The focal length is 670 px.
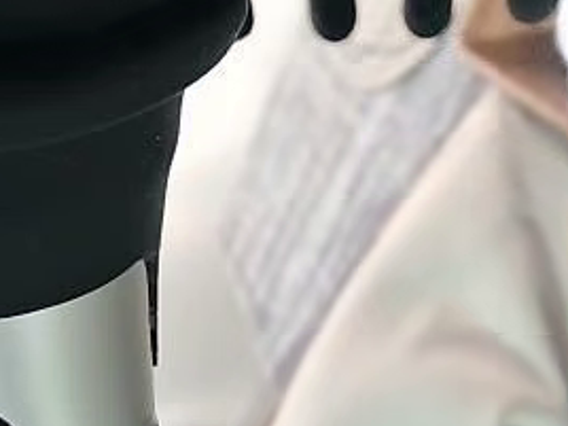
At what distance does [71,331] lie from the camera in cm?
6.8

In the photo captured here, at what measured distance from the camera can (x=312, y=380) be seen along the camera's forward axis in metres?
0.42

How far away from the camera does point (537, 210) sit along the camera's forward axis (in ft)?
1.37

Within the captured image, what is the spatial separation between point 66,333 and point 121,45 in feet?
0.10

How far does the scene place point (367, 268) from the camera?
463 millimetres

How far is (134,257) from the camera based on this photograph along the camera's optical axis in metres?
0.07

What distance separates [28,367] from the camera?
6.8 cm

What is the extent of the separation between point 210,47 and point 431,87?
32.67 inches

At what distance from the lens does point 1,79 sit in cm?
5.0

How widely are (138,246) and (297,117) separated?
1.10 metres

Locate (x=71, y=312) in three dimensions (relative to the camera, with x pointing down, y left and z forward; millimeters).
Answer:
(10, 20, 67)

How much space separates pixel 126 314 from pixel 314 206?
3.428 ft

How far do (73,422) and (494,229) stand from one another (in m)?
0.38

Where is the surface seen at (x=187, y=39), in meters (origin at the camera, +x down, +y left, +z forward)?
(-0.017, 0.009, 0.064)

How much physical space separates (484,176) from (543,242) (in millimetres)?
62

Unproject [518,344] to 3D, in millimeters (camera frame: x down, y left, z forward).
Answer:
(75, -135, 373)

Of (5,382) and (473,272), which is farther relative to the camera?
(473,272)

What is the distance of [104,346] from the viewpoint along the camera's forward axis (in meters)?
0.07

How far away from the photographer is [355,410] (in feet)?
1.26

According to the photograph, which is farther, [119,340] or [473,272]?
[473,272]
